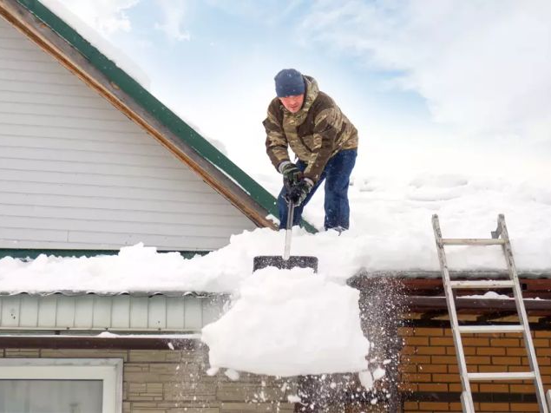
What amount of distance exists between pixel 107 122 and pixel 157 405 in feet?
8.60

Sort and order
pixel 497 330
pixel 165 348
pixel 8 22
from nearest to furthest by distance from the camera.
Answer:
pixel 497 330 → pixel 165 348 → pixel 8 22

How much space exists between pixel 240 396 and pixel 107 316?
5.19 feet

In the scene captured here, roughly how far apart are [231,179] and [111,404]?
2097mm

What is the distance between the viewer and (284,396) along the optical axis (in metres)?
5.21

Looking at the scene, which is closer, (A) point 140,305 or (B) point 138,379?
(A) point 140,305

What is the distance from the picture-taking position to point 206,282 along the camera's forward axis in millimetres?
4101

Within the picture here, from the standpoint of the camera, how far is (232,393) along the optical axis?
5.21m

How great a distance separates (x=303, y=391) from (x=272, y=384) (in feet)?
2.84

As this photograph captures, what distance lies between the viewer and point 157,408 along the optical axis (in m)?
5.14

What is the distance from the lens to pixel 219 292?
4117mm

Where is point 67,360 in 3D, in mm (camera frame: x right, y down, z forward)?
(-1678, 1241, 5132)

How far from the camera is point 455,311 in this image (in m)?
4.22

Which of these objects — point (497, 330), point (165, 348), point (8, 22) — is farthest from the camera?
point (8, 22)

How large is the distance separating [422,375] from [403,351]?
27cm

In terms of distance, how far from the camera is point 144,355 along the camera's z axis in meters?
5.21

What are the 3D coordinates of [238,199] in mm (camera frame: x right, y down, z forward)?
(-330, -58, 5633)

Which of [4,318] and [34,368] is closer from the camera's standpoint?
[4,318]

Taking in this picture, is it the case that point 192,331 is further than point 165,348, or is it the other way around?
point 165,348

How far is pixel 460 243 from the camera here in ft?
13.7

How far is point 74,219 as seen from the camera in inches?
230

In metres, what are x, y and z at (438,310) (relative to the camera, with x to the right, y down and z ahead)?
(1.16, 0.74, 4.52)

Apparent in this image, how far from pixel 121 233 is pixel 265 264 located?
221 centimetres
